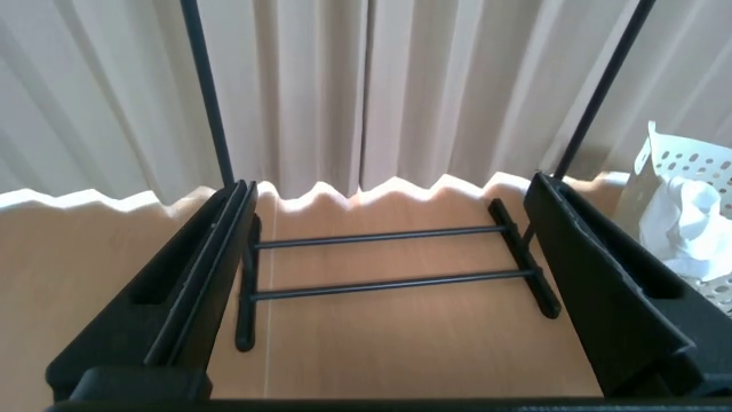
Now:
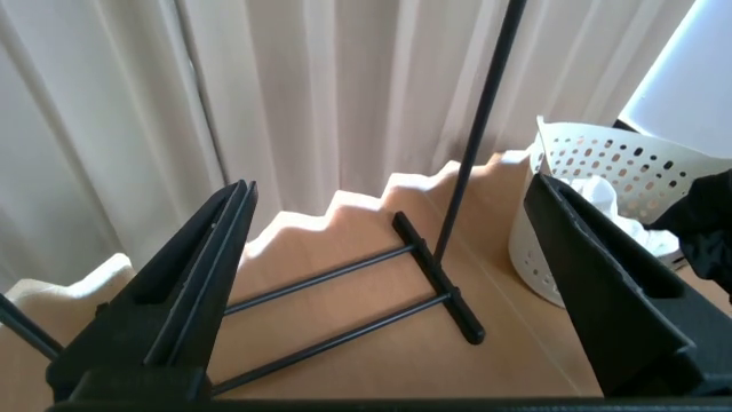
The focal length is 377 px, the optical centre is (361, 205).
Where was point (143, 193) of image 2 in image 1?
[302, 132]
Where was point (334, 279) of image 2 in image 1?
[429, 239]
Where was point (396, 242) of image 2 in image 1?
[489, 223]
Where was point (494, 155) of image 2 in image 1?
[601, 173]
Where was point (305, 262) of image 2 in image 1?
[407, 221]
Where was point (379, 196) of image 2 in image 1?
[481, 186]
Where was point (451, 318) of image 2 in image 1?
[529, 291]
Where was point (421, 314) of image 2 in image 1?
[501, 281]
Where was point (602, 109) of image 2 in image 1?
[729, 144]
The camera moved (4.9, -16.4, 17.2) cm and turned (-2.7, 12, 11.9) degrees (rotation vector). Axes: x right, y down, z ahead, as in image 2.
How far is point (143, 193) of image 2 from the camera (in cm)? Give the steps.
In image 1: (302, 132)
Lens distortion: small
Corrected for the turn = (302, 132) rotated by (2.7, -12, -11.9) degrees = (199, 132)
Shift in y = 132 − 193 = -61 px
Pixels from centre = 132 − 205 = -73 px
Depth = (focal length × move down − pixels from centre × move ahead) / shift = (377 × (-16.4) − (-73) × 17.2) / (-61) = (-6182.8 − (-1255.6)) / (-61) = -4927.2 / (-61) = 80.8 cm
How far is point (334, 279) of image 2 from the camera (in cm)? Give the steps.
In image 1: (429, 239)
Lens distortion: small
Corrected for the turn = (429, 239) rotated by (2.7, -12, -11.9) degrees = (353, 214)
Shift in y = 214 − 279 = -65 px
Pixels from centre = 214 − 205 = 9 px
Depth = (focal length × move down − pixels from centre × move ahead) / shift = (377 × (-16.4) − 9 × 17.2) / (-65) = (-6182.8 − 154.8) / (-65) = -6337.6 / (-65) = 97.5 cm
